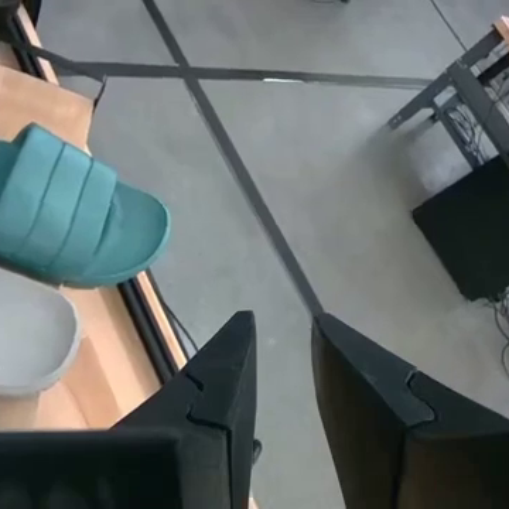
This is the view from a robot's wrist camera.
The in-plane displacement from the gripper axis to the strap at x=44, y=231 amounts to 15.3 cm to the left and 4.3 cm down.
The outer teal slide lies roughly 26.4 cm from the fingertips.
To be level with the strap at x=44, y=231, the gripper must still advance 20.4 cm.
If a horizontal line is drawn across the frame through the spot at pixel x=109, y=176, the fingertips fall below it.
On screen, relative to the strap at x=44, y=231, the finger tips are lower.
